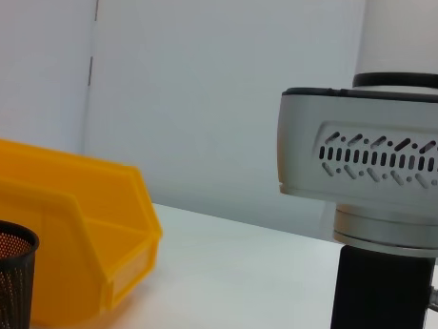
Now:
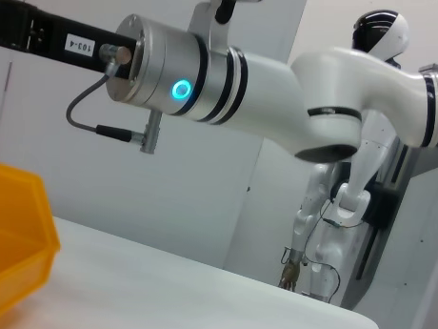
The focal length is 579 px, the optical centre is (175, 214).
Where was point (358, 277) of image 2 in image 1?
out of view
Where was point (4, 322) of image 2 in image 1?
[120, 309]
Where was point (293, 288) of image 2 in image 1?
hidden
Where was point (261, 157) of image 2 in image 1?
hidden
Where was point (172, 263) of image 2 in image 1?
[267, 237]
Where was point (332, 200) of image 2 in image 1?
hidden
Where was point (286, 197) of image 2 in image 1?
hidden
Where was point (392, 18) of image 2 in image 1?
out of view
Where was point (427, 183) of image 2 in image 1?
out of view
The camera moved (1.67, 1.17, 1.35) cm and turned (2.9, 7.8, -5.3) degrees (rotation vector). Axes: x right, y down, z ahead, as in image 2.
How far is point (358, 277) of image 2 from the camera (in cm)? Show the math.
Match in image 1: out of view, so can't triangulate
Depth by eye ≈ 202.1 cm
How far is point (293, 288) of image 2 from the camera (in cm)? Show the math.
Match in image 1: hidden, so can't triangulate
Depth by eye ≈ 245.6 cm
